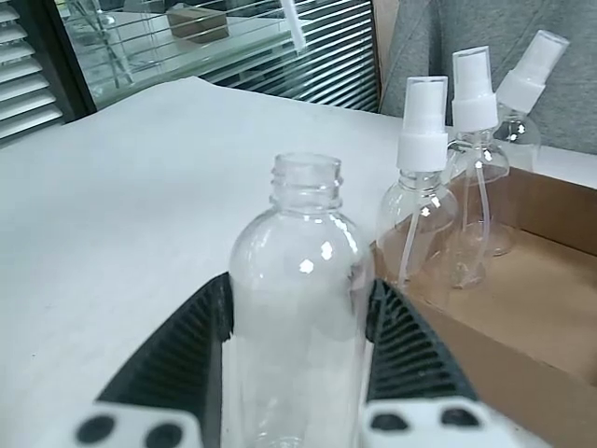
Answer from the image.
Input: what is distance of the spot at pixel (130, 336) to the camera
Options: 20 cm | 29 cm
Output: 29 cm
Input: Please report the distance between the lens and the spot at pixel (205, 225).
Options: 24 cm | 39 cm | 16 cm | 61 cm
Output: 39 cm
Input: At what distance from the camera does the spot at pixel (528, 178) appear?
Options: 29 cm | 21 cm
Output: 29 cm
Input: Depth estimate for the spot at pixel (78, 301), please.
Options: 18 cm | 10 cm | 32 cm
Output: 32 cm
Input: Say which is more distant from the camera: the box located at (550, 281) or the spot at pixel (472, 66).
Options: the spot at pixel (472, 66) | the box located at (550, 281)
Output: the box located at (550, 281)
